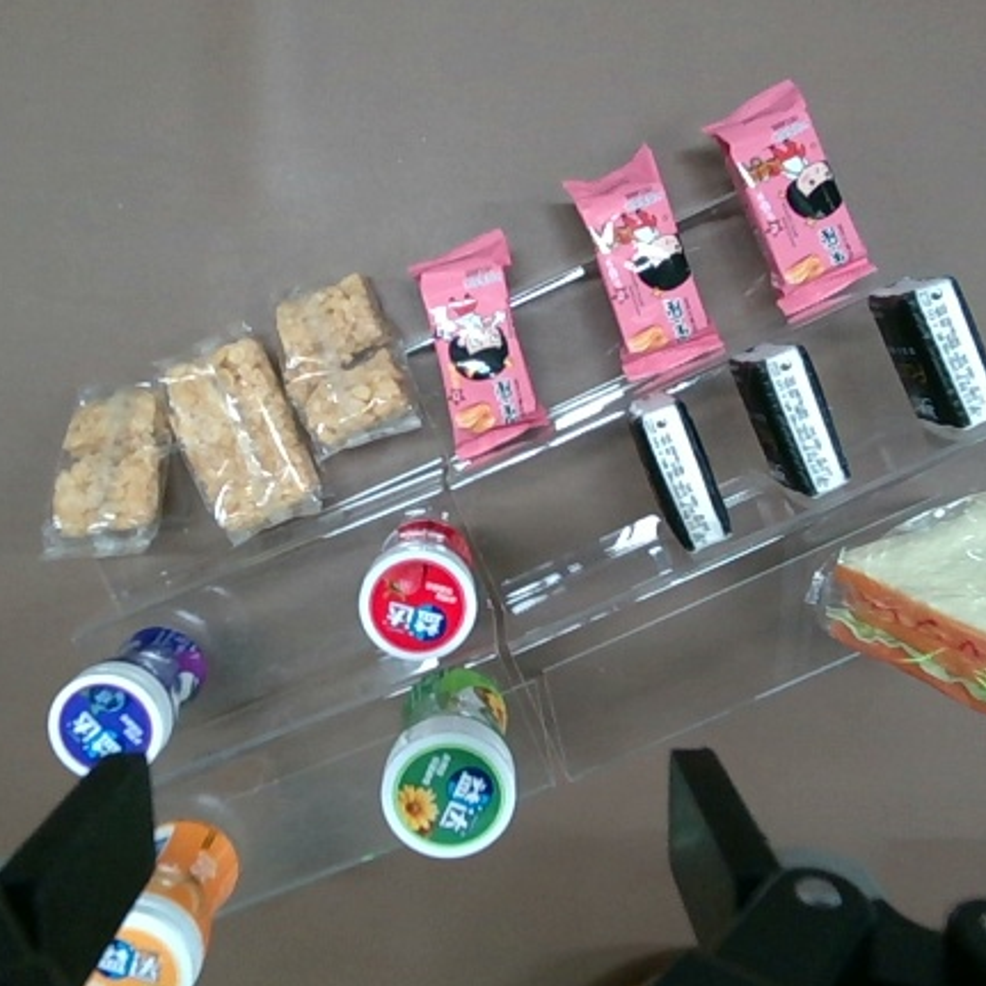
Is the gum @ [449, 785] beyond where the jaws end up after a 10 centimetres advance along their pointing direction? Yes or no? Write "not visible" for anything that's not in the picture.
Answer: Yes
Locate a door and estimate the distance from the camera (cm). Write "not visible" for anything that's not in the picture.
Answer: not visible
